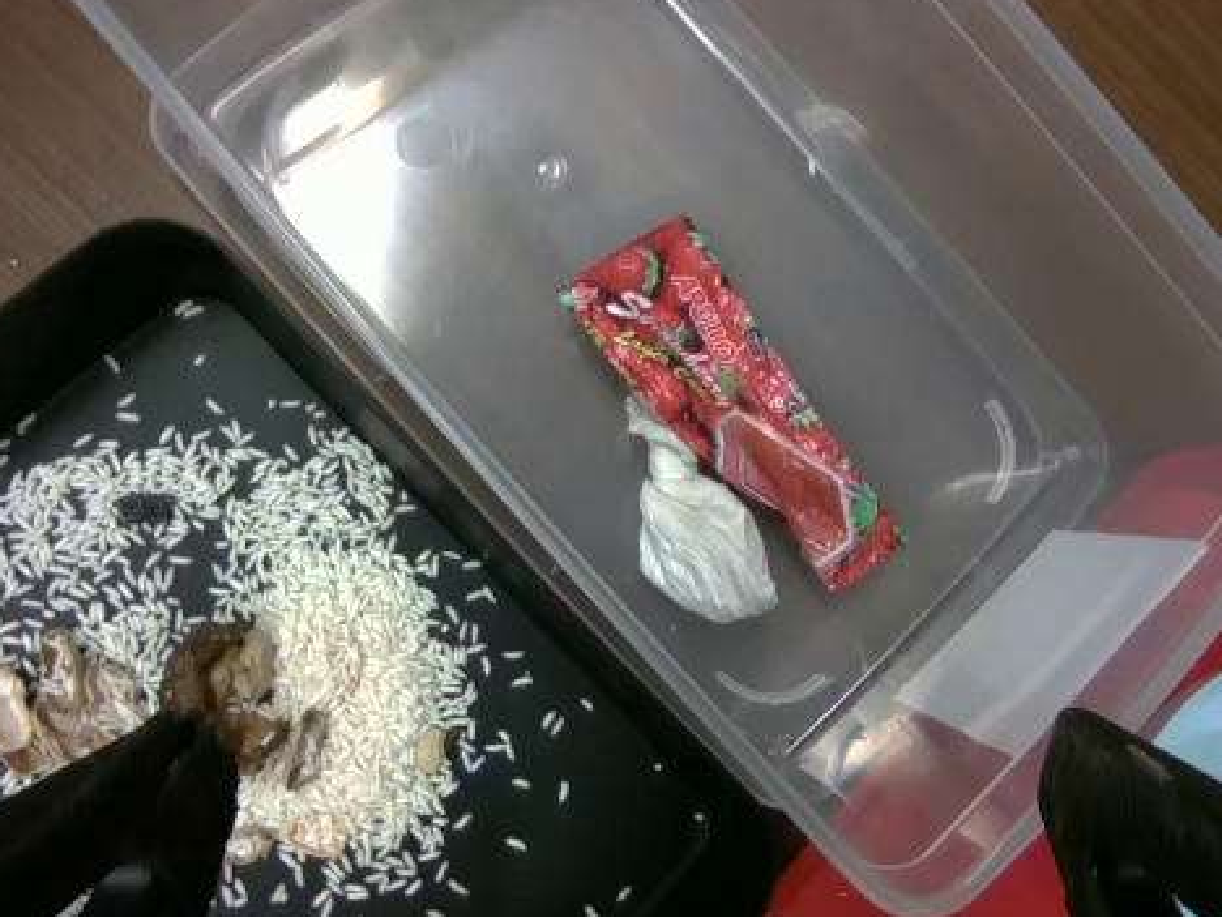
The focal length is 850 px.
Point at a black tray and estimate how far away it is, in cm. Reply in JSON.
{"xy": [588, 769], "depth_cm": 27.5}
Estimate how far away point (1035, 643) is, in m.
0.244
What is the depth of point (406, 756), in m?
0.264
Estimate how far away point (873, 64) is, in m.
0.279
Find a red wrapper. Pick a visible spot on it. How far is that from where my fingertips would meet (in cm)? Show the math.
Where the fingertips would meet: at (631, 754), depth ≈ 9.5 cm
Red wrapper: at (729, 403), depth ≈ 27.7 cm
Forward = object depth - fingertip depth = 27.7 - 9.5 = 18.2 cm
Right of the fingertips ≈ 3.0 cm
Down from the fingertips ≈ -5.0 cm
Total distance = sqrt(forward^2 + right^2 + down^2) = sqrt(18.2^2 + 3.0^2 + (-5.0)^2) = 19.1 cm
